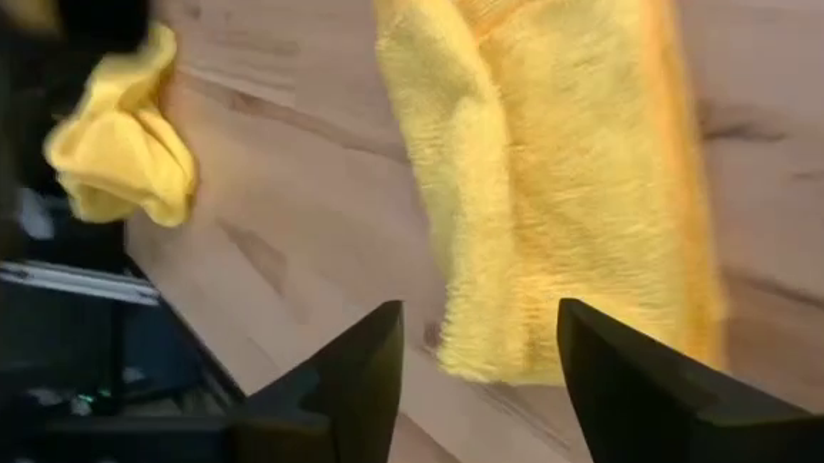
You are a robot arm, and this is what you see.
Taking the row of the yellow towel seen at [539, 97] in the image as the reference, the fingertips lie below it.
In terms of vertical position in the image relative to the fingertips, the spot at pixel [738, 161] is further up.
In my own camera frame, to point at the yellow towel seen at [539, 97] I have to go up.
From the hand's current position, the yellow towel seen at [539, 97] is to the right.
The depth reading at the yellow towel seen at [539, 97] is 16 centimeters.
